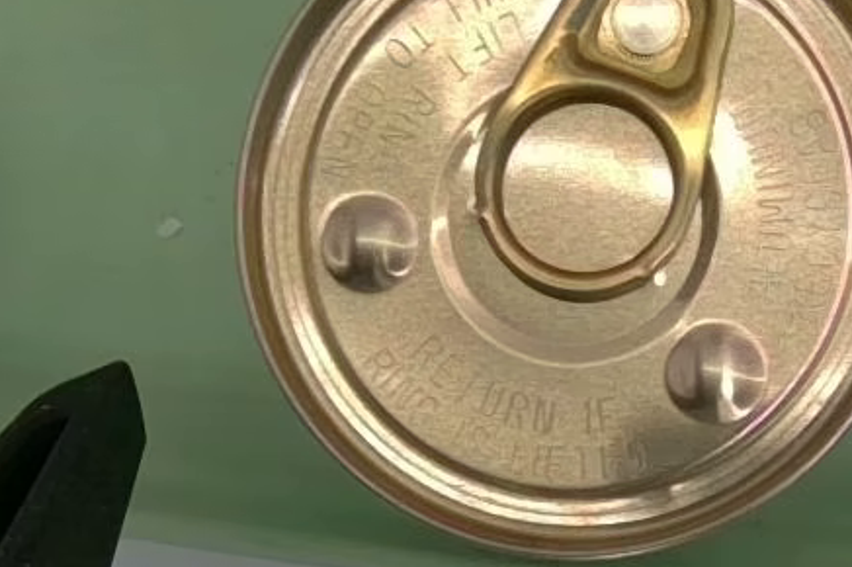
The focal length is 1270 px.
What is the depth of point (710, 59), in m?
0.116
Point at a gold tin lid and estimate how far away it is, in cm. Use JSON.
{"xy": [587, 208], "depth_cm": 11.8}
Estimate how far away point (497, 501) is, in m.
0.121
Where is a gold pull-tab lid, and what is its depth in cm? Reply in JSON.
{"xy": [630, 51], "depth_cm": 11.7}
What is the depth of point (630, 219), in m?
0.118
